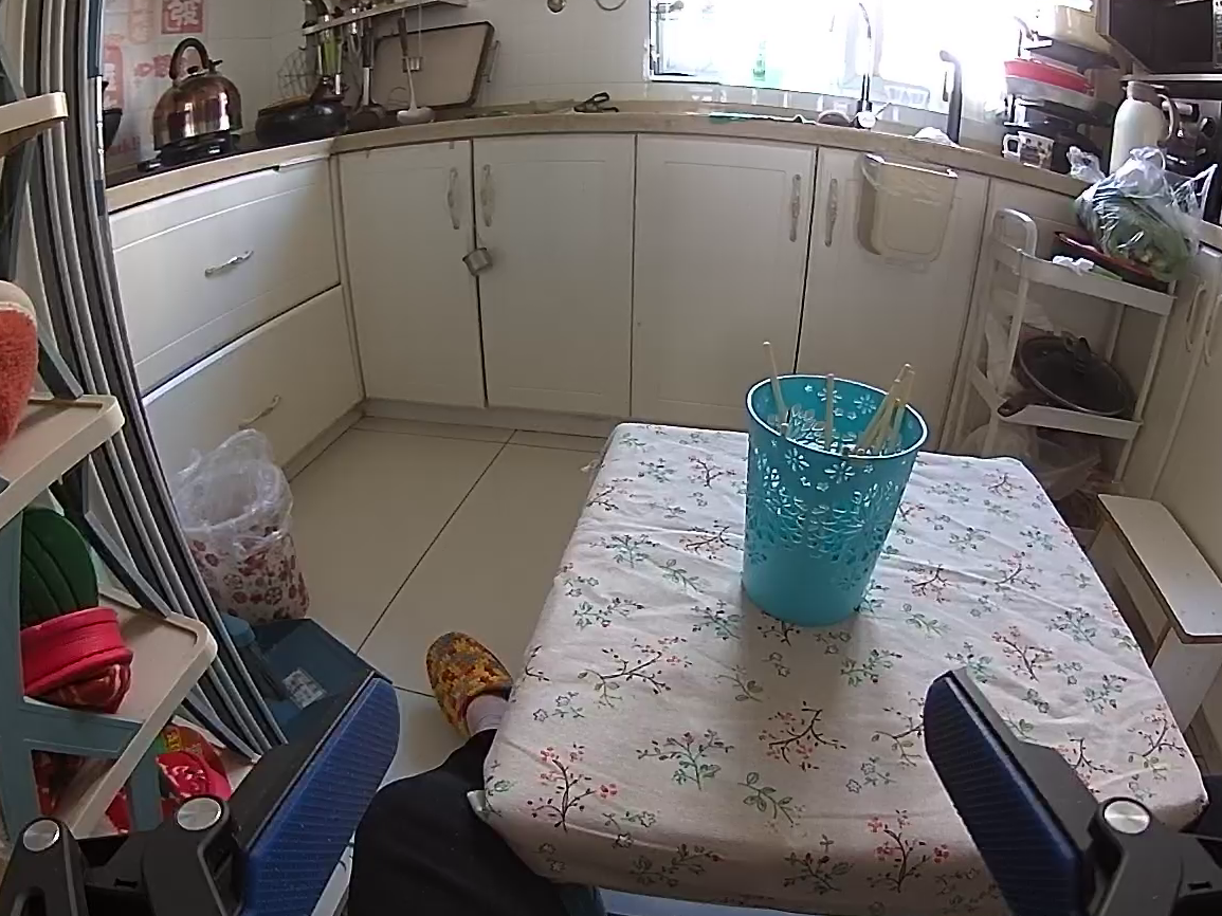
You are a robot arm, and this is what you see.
Vertical direction of the floral cloth at pixel column 833, row 707 from the teal perforated holder at pixel column 827, row 506 in the frame: down
To be in the horizontal centre of the wrist-camera image, the teal perforated holder at pixel column 827, row 506 would need to be nudged to the left.
To reach the horizontal middle of the picture, the floral cloth at pixel column 833, row 707 must slide left.
